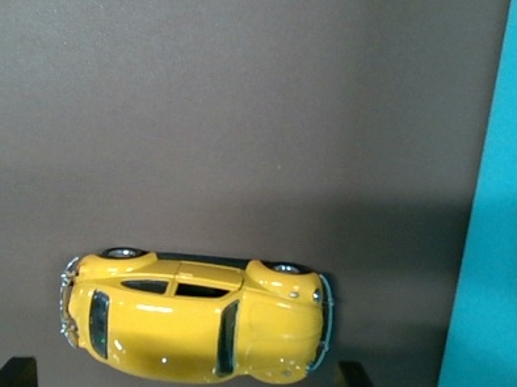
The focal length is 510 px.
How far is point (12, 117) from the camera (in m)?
0.205
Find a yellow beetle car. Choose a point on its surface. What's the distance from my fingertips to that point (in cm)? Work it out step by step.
Where the fingertips would meet: at (190, 373), depth ≈ 16.4 cm
Yellow beetle car: at (184, 318), depth ≈ 17.6 cm
Ahead = object depth - fingertip depth = 17.6 - 16.4 = 1.2 cm
Right of the fingertips ≈ -0.3 cm
Down from the fingertips ≈ -1.5 cm
Total distance = √(ahead² + right² + down²) = √(1.2² + (-0.3)² + (-1.5)²) = 1.9 cm
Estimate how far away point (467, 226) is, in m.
0.196
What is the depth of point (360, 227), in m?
0.201
